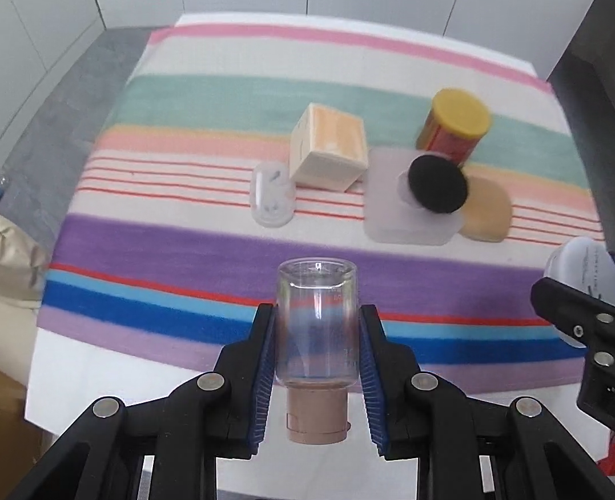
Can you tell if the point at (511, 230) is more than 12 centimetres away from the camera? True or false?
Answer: true
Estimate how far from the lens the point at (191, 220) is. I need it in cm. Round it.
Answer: 28 centimetres
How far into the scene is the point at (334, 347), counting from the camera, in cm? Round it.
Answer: 11 centimetres
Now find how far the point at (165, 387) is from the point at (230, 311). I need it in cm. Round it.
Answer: 8 centimetres
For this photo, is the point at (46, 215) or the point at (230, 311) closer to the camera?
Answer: the point at (230, 311)
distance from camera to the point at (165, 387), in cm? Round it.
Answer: 23 centimetres
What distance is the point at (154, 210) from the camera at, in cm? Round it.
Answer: 28 centimetres
